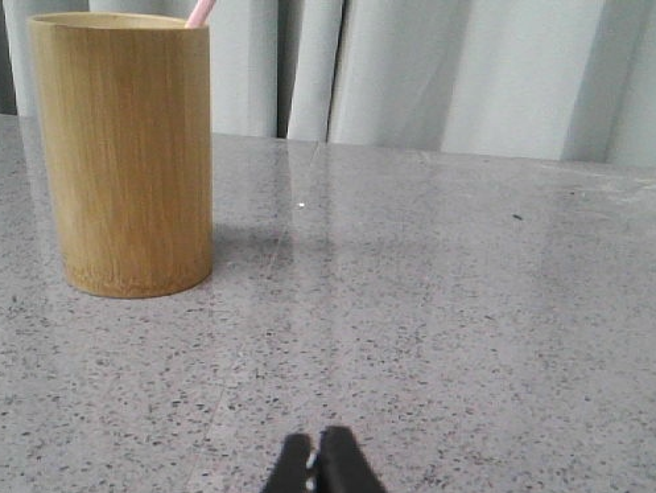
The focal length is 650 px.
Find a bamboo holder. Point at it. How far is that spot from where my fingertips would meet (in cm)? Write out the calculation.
Where the fingertips would meet: pixel (333, 480), depth ~ 11.7 cm
Bamboo holder: pixel (123, 78), depth ~ 28.1 cm
Ahead = object depth - fingertip depth = 28.1 - 11.7 = 16.4 cm
Right of the fingertips ~ -8.6 cm
Down from the fingertips ~ -12.8 cm
Straight-line distance = sqrt(ahead**2 + right**2 + down**2) = sqrt(16.4**2 + (-8.6)**2 + (-12.8)**2) = 22.5 cm
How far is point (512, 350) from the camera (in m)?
0.31
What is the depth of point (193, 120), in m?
0.31
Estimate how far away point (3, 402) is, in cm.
25.1
